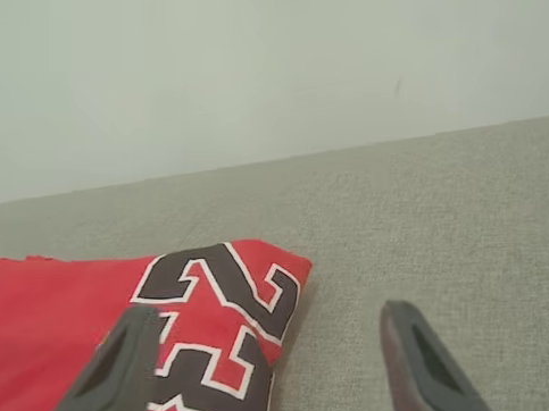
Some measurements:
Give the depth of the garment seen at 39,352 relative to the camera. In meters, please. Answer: 0.242 m or so.
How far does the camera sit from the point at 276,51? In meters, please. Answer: It's roughly 0.622 m from the lens.
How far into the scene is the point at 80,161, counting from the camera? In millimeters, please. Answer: I'd estimate 785 mm.
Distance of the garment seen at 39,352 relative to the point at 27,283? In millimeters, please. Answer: Approximately 73 mm.
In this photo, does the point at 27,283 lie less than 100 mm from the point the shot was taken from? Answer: No
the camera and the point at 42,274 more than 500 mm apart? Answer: No
